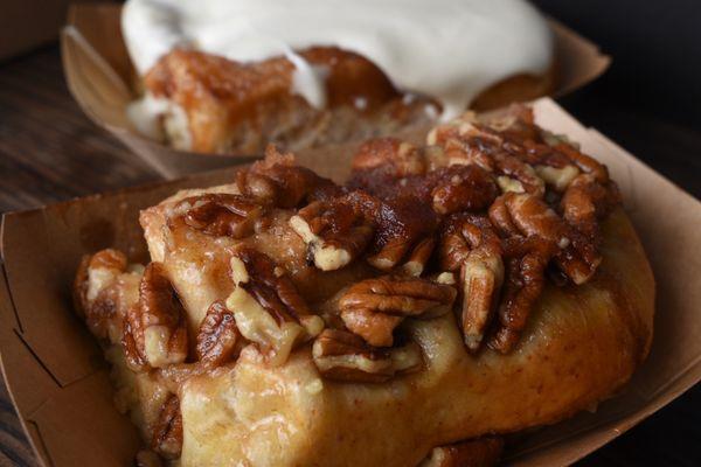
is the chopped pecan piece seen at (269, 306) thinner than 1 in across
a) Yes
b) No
a) Yes
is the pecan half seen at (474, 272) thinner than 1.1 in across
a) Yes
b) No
a) Yes
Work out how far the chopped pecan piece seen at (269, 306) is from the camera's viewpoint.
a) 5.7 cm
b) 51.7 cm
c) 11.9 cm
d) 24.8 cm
d) 24.8 cm
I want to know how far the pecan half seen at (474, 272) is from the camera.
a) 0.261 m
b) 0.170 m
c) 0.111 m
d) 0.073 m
a) 0.261 m
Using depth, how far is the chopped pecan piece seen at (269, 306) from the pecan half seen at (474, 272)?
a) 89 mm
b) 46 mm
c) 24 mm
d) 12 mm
b) 46 mm
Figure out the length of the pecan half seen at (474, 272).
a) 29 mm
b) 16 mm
a) 29 mm
